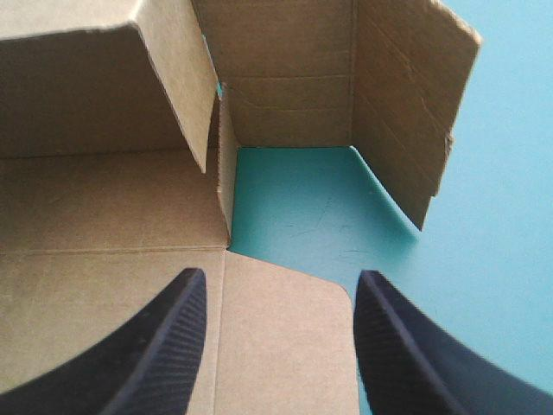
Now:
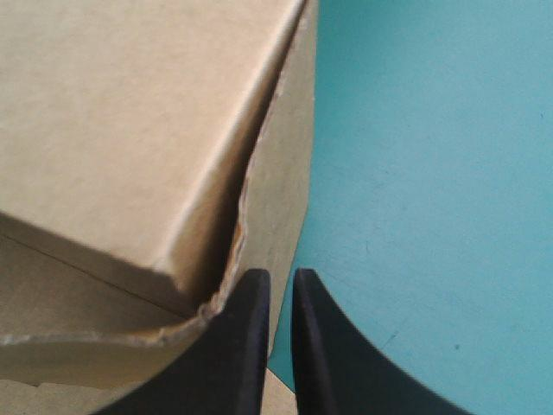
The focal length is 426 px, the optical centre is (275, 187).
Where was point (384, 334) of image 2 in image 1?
[323, 203]
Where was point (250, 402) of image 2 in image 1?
on the gripper
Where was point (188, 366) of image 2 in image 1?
on the gripper
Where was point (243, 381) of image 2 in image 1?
on the gripper
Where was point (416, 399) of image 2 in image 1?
on the gripper
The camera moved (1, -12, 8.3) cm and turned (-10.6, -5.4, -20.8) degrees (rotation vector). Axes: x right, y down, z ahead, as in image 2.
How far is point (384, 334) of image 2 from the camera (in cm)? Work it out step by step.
In image 1: (323, 203)
Lens distortion: small
Corrected for the turn = (323, 203) rotated by (10.6, 5.4, 20.8) degrees = (369, 149)
Disparity in y = 149 − 334 = -185 px
Pixels from centre = 149 − 187 = -38 px
Depth = (focal length × move down − pixels from centre × move ahead) / disparity = (426 × (-12) − (-38) × 8.3) / (-185) = (-5112 − (-315.4)) / (-185) = -4796.6 / (-185) = 25.9 cm
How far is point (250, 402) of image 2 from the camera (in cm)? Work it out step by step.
In image 1: it moves with the camera, so can't triangulate
Estimated depth ≈ 6.3 cm
